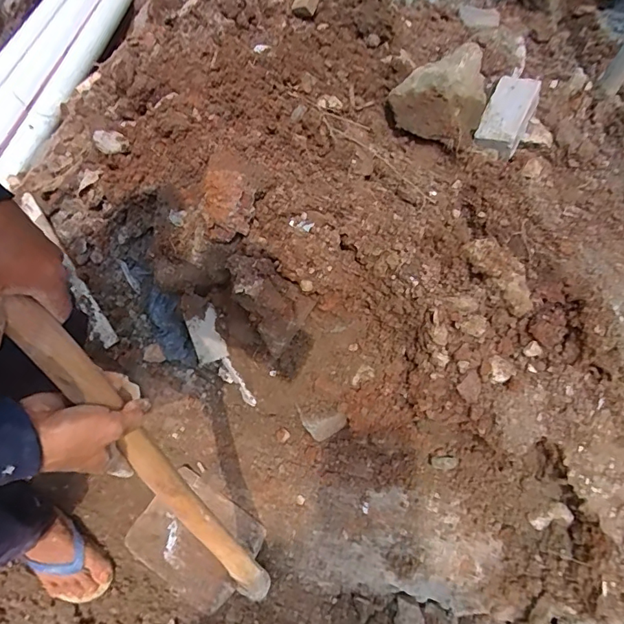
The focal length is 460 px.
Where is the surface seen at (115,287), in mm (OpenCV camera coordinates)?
(-454, -58, 1056)

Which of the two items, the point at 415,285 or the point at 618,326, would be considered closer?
the point at 415,285

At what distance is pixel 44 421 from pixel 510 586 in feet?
2.873

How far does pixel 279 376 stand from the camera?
2.914ft

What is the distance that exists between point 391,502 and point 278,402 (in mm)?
302

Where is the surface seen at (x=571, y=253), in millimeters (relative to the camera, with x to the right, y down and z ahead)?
(547, -123, 962)

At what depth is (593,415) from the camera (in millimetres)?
810

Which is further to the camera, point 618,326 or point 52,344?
point 618,326

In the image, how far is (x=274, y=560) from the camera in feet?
2.881

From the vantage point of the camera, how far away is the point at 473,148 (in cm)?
114.7

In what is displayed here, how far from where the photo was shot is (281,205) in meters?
0.806

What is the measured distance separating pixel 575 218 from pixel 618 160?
0.302 metres

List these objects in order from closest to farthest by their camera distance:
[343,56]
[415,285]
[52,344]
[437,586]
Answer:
1. [52,344]
2. [415,285]
3. [437,586]
4. [343,56]

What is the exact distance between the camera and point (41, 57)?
1.657 metres

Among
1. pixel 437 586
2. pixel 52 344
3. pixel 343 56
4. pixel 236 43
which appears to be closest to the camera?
pixel 52 344

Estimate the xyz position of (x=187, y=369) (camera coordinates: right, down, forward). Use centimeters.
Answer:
(-27.8, 12.8, 102.3)

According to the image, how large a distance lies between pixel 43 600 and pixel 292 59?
1185mm

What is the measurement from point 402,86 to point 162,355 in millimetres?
812

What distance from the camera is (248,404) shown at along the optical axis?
3.168ft

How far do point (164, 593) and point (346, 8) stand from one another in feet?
4.959

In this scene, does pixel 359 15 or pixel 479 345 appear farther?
pixel 359 15

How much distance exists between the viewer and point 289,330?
2.633 ft

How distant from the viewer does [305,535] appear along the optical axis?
0.886 meters
